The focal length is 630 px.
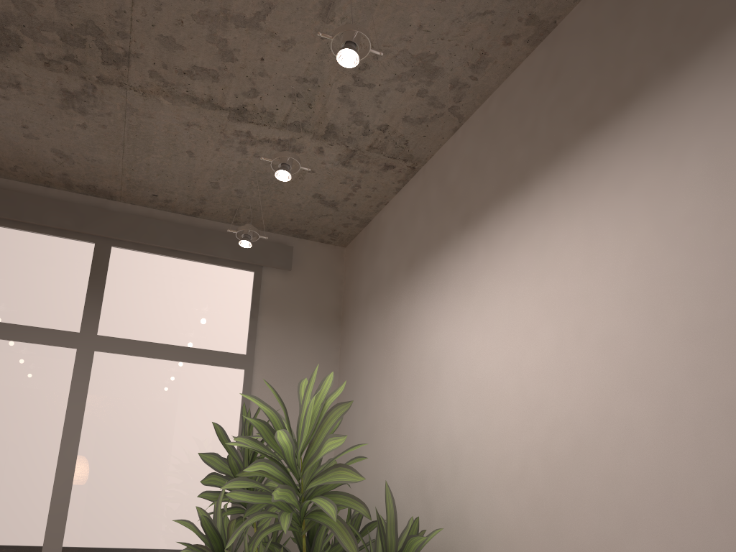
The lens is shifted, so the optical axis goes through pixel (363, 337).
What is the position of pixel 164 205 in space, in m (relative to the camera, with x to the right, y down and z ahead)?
(-1.31, -0.86, 4.16)

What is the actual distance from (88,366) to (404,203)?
6.98 feet

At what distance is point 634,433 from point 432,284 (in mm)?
1555

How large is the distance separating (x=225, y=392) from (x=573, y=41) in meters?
2.81

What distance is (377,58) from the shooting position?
2.73 meters

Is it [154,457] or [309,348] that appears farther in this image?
[309,348]

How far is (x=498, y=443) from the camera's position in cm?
247

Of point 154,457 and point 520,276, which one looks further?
point 154,457

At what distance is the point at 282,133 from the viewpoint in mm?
3300

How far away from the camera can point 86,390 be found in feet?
12.4

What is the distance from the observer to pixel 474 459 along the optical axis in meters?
2.62

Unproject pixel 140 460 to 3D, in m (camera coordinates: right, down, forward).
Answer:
(-1.34, 0.74, 3.81)

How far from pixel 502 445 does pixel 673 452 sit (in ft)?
2.66

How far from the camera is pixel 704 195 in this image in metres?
1.72

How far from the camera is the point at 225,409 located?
4.07 meters

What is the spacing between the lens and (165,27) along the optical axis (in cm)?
261

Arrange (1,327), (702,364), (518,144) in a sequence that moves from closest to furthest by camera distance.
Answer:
(702,364) < (518,144) < (1,327)

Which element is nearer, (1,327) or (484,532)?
(484,532)

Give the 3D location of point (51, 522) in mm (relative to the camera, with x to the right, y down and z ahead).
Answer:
(-1749, 1034, 3554)

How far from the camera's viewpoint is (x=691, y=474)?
1.64 metres

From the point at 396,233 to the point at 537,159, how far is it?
1.37 m

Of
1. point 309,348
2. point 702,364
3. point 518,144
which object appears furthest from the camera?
point 309,348

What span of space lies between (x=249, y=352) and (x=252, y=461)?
36.0 inches
